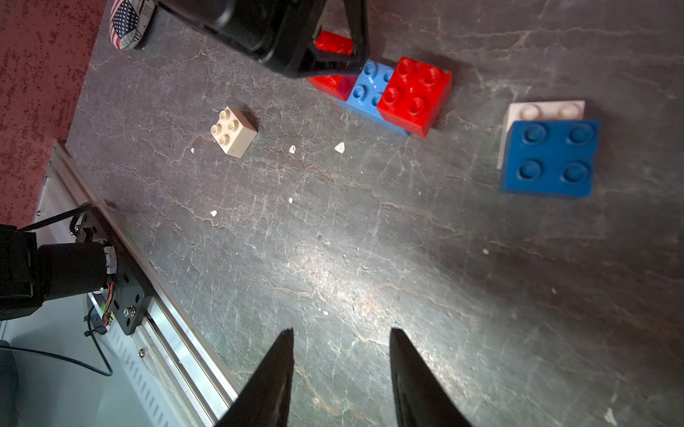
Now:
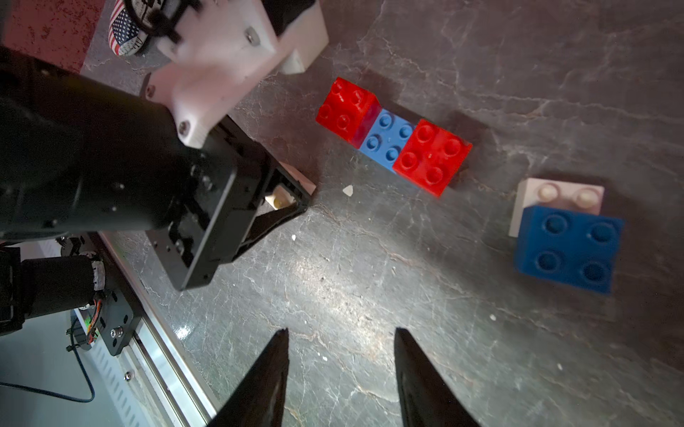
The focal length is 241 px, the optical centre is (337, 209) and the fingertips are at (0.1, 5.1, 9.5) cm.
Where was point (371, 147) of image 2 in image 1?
[358, 96]
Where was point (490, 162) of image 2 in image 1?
[475, 100]
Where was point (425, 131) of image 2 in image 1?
[404, 65]
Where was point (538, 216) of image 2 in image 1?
[517, 130]
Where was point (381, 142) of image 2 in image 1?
[367, 91]
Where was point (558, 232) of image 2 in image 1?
[537, 141]
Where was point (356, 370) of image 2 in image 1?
[355, 320]
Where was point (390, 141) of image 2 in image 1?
[375, 88]
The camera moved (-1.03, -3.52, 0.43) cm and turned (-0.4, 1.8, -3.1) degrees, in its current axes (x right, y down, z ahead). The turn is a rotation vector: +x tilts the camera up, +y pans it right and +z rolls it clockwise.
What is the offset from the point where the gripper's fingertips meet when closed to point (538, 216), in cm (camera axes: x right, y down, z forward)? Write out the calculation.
Match in image 1: (517, 130)
Lens distortion: small, but non-square pixels can throw off triangulation
Depth ≈ 11.7 cm
Right of the camera = (x - centre x) · depth / focal length = (538 - 337) · 11.7 / 241 = 9.8 cm
Down from the camera = (y - centre y) · depth / focal length = (216 - 209) · 11.7 / 241 = 0.3 cm
From the fingertips = (right, down, depth) - fingertips = (9.8, 0.3, 11.7) - (0.1, 5.1, 9.5) = (9.7, -4.8, 2.2) cm
Between the fingers? no
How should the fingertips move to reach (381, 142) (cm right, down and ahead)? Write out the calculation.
Match in image 1: (367, 91)
Lens distortion: small
Without the rotation = (367, 91) rotated by (0.4, -1.8, 3.1) degrees = (366, 91)
Disparity in y = 91 - 142 = -51 px
Pixels from centre = 91 - 209 = -118 px
Depth = (focal length · move down - pixels from centre · move ahead) / disparity = (241 · (-3.52) - (-118) · 0.43) / (-51) = (-848.32 - (-50.74)) / (-51) = -797.58 / (-51) = 15.6 cm
Right of the camera ≈ 2.8 cm
Down from the camera ≈ -4.0 cm
From the fingertips = (right, down, depth) - fingertips = (2.8, -4.0, 15.6) - (0.1, 5.1, 9.5) = (2.7, -9.1, 6.1) cm
Between the fingers? no
